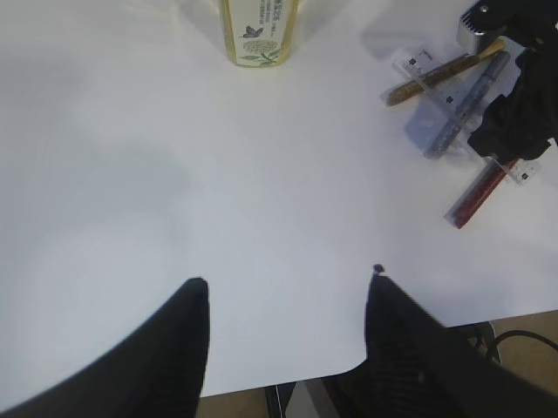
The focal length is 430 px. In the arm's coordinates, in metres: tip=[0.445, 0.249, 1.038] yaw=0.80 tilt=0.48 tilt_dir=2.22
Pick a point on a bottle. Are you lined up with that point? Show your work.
Bottle: pixel (258, 26)
Going straight down, the gripper lands at: (260, 260)
Offset right in the picture: about -0.006 m
Offset up in the picture: about 0.181 m
Picture right, in the arm's axes = (cos(yaw), sin(yaw)) = (cos(0.80), sin(0.80)) = (0.697, 0.717)
Picture up, in the arm's axes = (-sin(yaw), cos(yaw)) = (-0.717, 0.697)
Move = offset right * picture right + offset up * picture up = -0.006 * (0.697, 0.717) + 0.181 * (-0.717, 0.697) = (-0.134, 0.122) m
Target = tip + move = (0.445, 0.249) + (-0.134, 0.122) = (0.311, 0.371) m
Distance to move = sqrt((-0.134)^2 + 0.122^2) = 0.181 m
Lined up (within 0.02 m)? 0.181 >= 0.02, so no
